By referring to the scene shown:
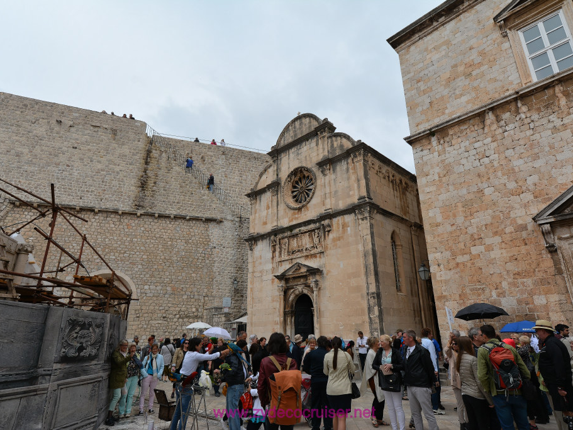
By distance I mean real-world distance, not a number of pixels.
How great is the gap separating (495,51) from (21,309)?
12.2 metres

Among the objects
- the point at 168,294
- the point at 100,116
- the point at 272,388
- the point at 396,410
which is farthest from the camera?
the point at 100,116

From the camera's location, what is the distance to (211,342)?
7710mm

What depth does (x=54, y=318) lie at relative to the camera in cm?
429

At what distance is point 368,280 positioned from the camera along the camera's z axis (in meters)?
11.4

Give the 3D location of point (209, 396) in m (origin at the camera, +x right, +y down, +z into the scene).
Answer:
(-2.36, 5.55, 9.69)

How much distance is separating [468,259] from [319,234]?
618 cm

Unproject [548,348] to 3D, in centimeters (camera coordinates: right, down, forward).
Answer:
(372, 190, 436)

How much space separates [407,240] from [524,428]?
10728mm

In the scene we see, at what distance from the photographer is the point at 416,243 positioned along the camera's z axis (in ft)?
48.5

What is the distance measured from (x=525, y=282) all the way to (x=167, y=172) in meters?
22.2

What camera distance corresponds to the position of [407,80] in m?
10.9

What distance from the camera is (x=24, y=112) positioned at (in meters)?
21.8

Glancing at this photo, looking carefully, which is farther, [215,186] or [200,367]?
[215,186]

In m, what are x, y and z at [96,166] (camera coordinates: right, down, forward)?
(-13.14, -3.35, 22.12)

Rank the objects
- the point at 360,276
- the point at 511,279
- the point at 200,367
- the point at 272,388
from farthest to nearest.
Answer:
1. the point at 360,276
2. the point at 511,279
3. the point at 200,367
4. the point at 272,388

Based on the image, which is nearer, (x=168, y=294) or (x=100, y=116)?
(x=168, y=294)

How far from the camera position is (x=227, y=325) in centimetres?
1894

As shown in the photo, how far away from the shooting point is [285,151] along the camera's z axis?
1633cm

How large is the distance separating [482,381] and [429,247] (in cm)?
577

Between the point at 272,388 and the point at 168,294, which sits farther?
the point at 168,294

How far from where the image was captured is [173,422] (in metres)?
5.15

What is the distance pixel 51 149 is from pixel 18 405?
22.8 m
